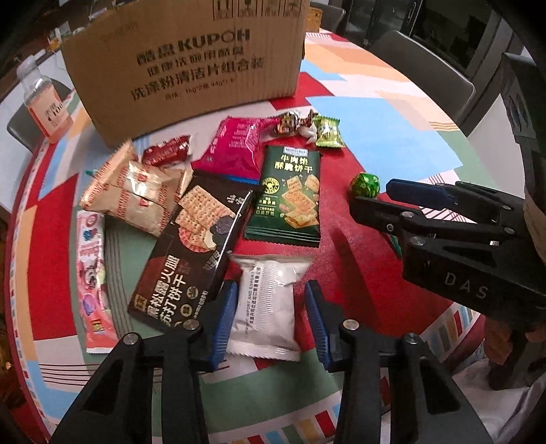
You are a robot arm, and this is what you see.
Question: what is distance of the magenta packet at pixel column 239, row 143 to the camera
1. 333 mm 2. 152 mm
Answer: 2.

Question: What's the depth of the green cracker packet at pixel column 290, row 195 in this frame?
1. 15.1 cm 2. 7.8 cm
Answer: 1.

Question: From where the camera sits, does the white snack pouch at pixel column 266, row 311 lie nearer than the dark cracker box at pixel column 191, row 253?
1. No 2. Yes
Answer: 2.

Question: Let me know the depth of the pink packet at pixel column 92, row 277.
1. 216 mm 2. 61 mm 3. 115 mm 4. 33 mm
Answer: 3.

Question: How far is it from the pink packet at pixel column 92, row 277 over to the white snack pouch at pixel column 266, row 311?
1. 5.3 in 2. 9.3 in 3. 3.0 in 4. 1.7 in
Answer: 1.

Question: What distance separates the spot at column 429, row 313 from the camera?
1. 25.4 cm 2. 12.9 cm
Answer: 2.

